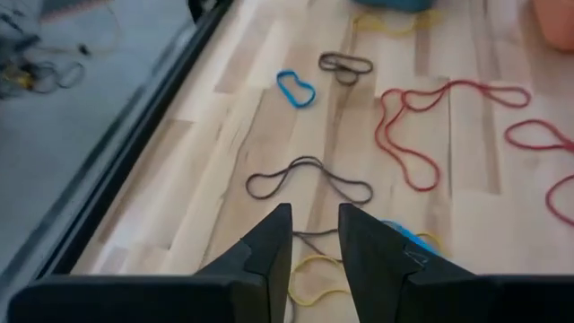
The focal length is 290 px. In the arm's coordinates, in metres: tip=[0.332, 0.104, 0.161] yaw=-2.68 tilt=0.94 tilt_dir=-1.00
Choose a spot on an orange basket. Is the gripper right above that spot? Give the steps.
Orange basket: pixel (554, 30)
Going straight down, the gripper lands at: (332, 294)
Gap right in the image ≈ 0.289 m
Gap up in the image ≈ 0.277 m
Image right, in the arm's axes = (cos(yaw), sin(yaw)) = (cos(-2.68), sin(-2.68)) = (-0.895, -0.445)
Image up, in the arm's axes = (-sin(yaw), cos(yaw)) = (0.445, -0.895)
Move = gap right × image right + gap up × image up = 0.289 × (-0.895, -0.445) + 0.277 × (0.445, -0.895) = (-0.135, -0.377) m
Target = tip + move = (0.332, 0.104) + (-0.135, -0.377) = (0.197, -0.273) m
Distance to move = √((-0.135)² + (-0.377)²) = 0.400 m
Lined up (within 0.02 m)? 0.400 ≥ 0.02, so no
